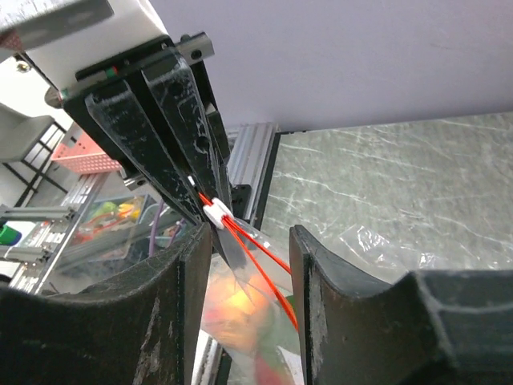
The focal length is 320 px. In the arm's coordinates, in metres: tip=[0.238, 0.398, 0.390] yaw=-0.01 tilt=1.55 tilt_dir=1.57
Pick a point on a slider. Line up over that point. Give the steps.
Slider: at (215, 213)
Where the gripper would land: (343, 364)
Gap right in the image ≈ -0.027 m
Gap up in the image ≈ 0.018 m
Image right, in the arm's axes = (cos(yaw), sin(yaw)) = (cos(-0.01), sin(-0.01)) = (1.000, -0.010)
Image up, in the arm's axes = (-sin(yaw), cos(yaw)) = (0.010, 1.000)
Move = gap right · image right + gap up · image up = -0.027 · (1.000, -0.010) + 0.018 · (0.010, 1.000) = (-0.027, 0.018) m
Target = tip + move = (0.238, 0.398) + (-0.027, 0.018) = (0.211, 0.416) m
Length of the move = √((-0.027)² + 0.018²) = 0.032 m
Lined up already (within 0.02 m)? 0.032 ≥ 0.02, so no
